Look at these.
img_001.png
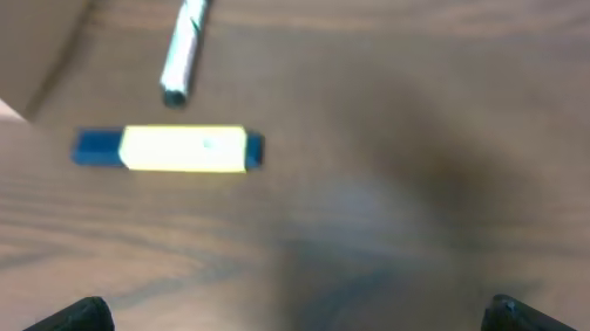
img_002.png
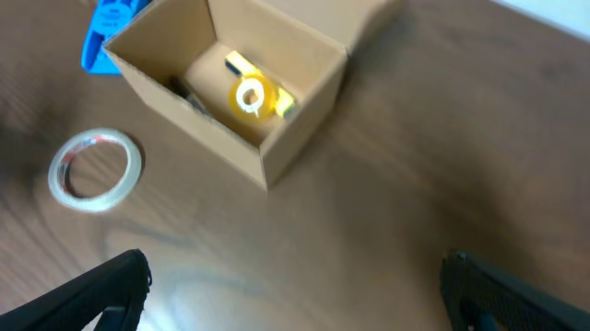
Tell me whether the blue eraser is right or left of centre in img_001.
left
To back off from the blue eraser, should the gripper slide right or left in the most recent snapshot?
right
